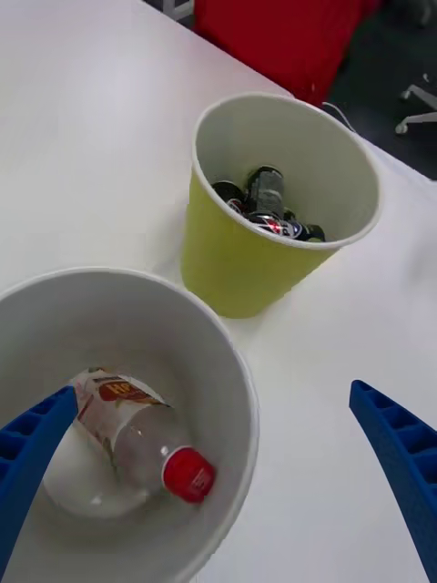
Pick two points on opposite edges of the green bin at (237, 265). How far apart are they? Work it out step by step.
Actual size ≈ 18.9 cm
Edges: (189, 200), (378, 218)
Size in pixels = √((378 − 189)² + (218 − 200)²) = 190 px
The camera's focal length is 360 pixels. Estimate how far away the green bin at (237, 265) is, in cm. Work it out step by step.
Depth = focal length × actual size / size in pixels = 360 × 18.9 / 190 = 35.8 cm
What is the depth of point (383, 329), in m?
0.57
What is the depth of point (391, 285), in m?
0.62
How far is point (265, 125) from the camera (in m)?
0.44
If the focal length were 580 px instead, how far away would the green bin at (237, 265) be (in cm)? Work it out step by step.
Depth = focal length × actual size / size in pixels = 580 × 18.9 / 190 = 57.7 cm
